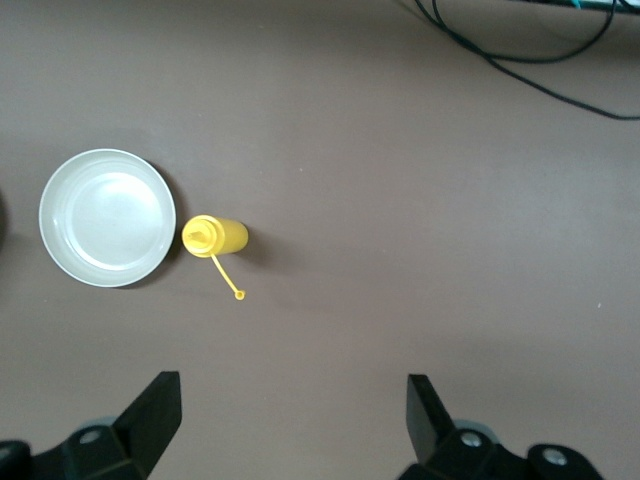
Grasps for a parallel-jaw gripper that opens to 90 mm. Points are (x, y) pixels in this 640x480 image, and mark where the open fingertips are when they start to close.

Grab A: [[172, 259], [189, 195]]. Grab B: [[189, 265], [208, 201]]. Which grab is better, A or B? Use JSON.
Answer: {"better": "B", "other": "slips"}

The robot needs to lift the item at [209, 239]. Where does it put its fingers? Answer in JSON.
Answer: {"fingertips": [[194, 265], [234, 253]]}

